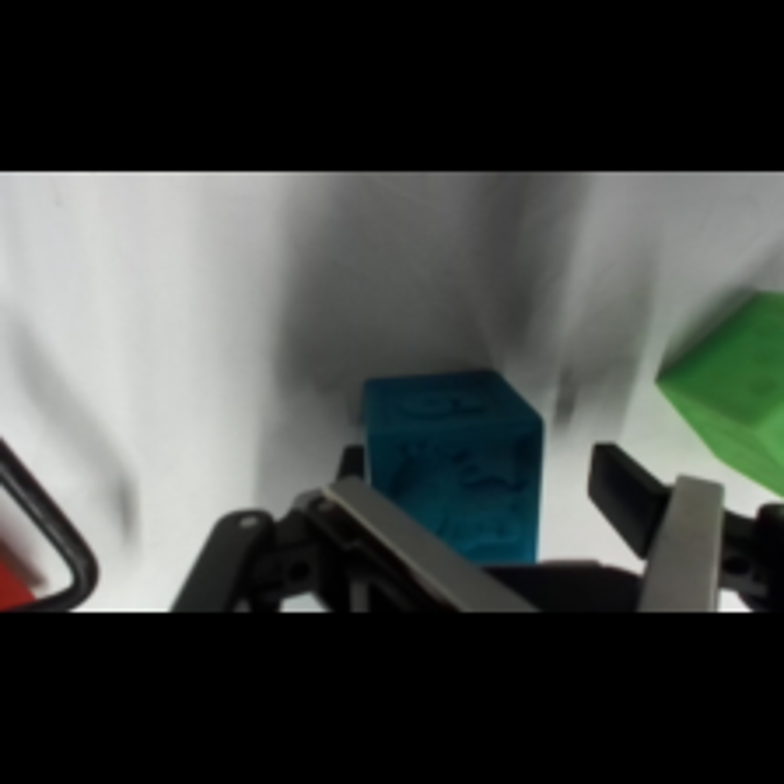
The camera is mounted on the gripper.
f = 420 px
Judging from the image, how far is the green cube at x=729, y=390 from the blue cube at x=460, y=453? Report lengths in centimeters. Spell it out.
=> ten centimetres
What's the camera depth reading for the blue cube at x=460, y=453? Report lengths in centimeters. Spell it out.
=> thirteen centimetres
